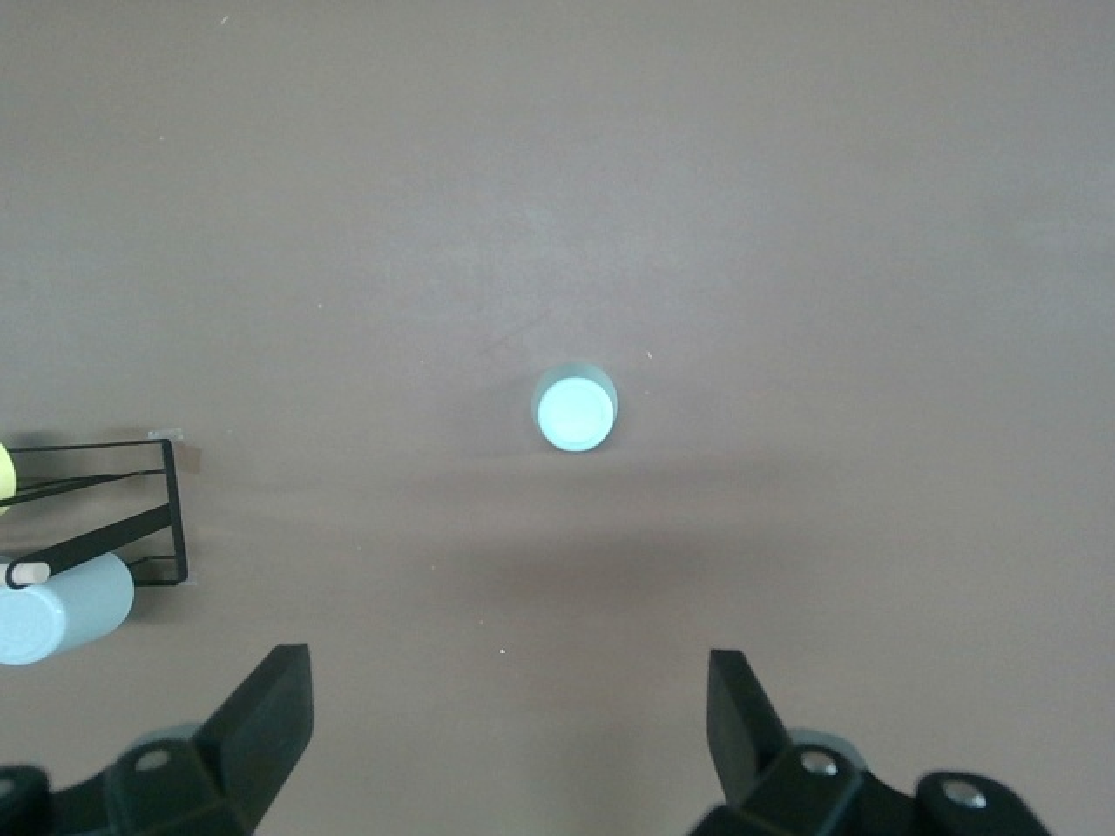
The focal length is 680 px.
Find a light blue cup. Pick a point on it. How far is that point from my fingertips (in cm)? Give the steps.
Where the fingertips would meet: at (517, 666), depth ≈ 16.4 cm
Light blue cup: at (56, 617), depth ≈ 45.7 cm
Ahead = object depth - fingertip depth = 45.7 - 16.4 = 29.3 cm
Right of the fingertips ≈ -33.5 cm
Down from the fingertips ≈ 7.5 cm
Total distance = sqrt(ahead^2 + right^2 + down^2) = sqrt(29.3^2 + (-33.5)^2 + 7.5^2) = 45.1 cm
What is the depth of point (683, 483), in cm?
59.1
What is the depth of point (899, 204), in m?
0.56
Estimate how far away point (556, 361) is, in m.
0.58
